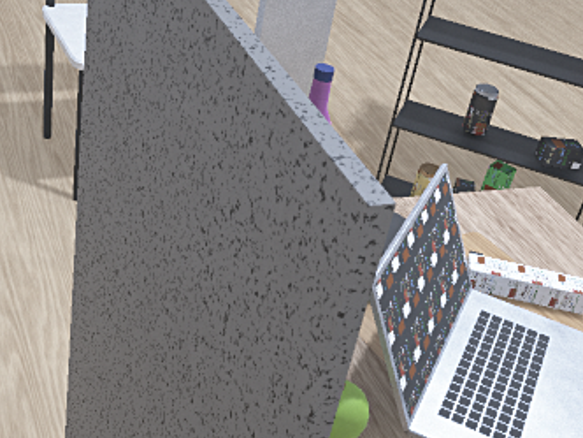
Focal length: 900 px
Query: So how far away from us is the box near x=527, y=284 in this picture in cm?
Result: About 145cm.
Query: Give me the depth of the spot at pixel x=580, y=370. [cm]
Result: Approximately 133cm.
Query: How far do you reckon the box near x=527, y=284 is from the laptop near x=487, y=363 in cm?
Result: About 20cm, straight-line.
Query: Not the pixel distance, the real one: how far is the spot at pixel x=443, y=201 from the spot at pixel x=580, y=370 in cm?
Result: approx 32cm
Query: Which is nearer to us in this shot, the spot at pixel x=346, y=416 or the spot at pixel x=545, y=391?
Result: The spot at pixel x=346, y=416 is closer to the camera.
